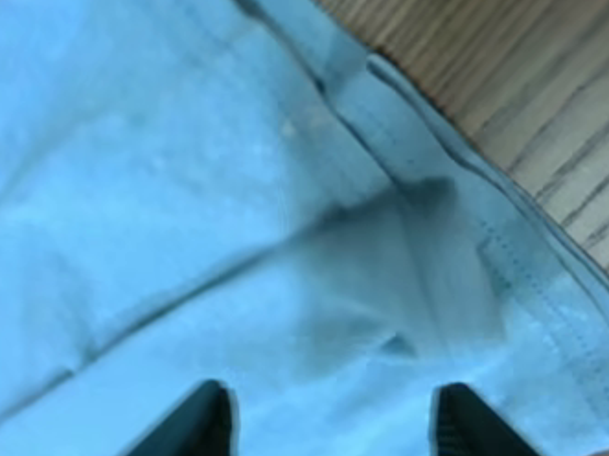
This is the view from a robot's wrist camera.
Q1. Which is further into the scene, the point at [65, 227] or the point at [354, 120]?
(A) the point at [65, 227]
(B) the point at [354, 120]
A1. A

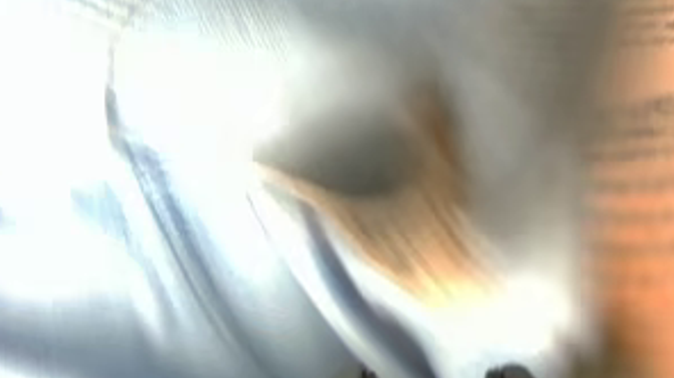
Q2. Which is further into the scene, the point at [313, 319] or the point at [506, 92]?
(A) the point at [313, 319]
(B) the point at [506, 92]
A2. A

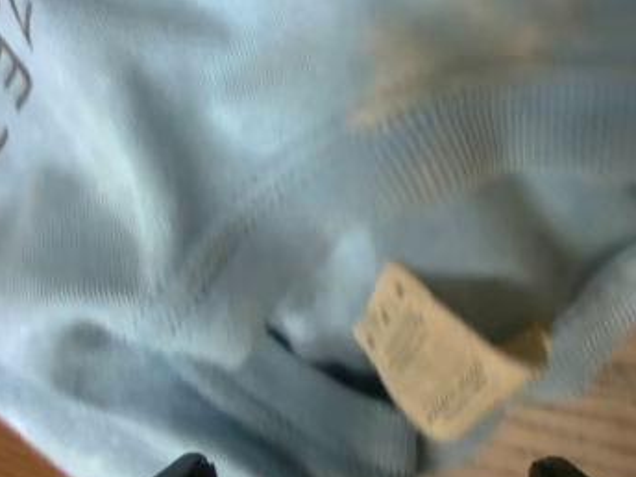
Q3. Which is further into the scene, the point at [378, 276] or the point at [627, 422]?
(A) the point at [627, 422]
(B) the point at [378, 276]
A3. A

